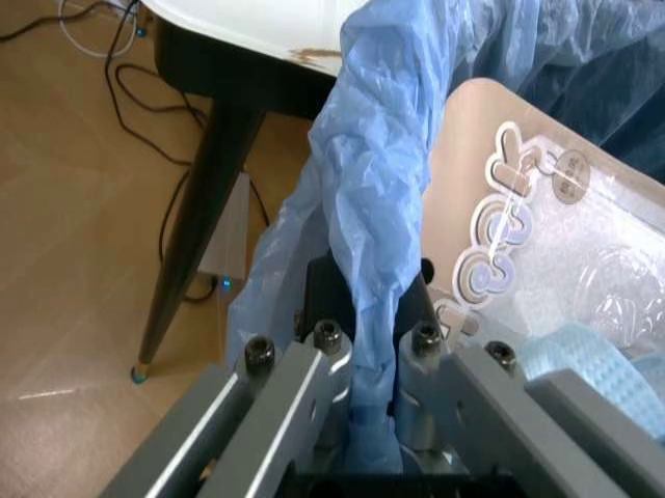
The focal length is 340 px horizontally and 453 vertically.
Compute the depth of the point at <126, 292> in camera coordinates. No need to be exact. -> 78 centimeters
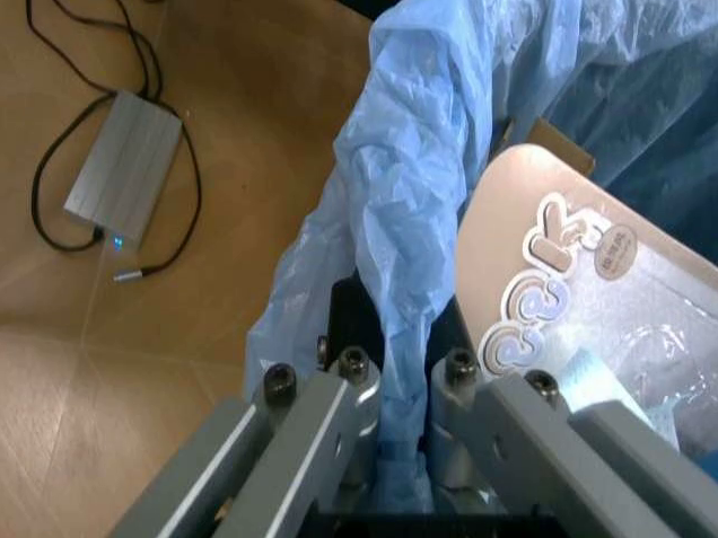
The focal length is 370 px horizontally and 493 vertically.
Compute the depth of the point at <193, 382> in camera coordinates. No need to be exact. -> 74 centimeters
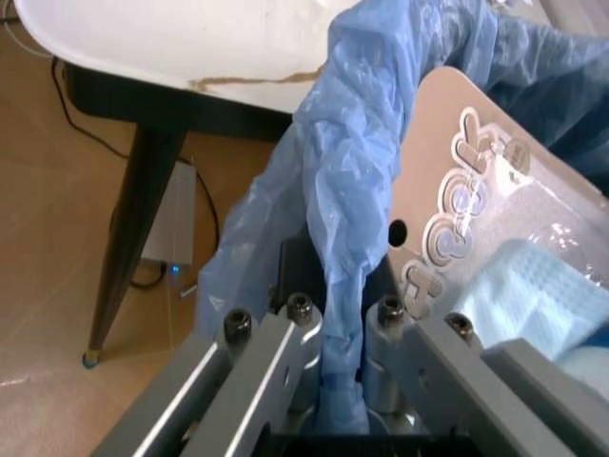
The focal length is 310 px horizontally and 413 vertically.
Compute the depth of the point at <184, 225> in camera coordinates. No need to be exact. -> 90 centimeters
